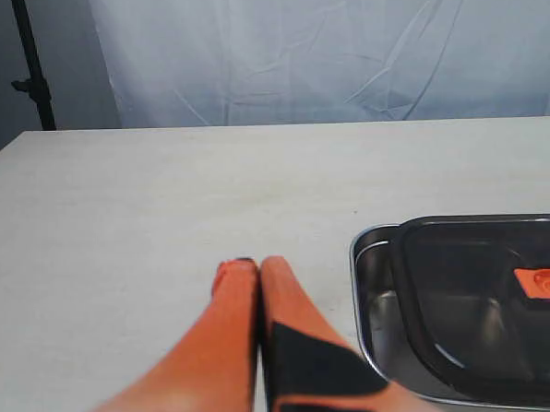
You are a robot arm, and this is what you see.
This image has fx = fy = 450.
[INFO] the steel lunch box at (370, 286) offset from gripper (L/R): Right: 91 millimetres.
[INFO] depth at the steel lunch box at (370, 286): 363 millimetres.
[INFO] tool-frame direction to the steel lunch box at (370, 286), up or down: Down.
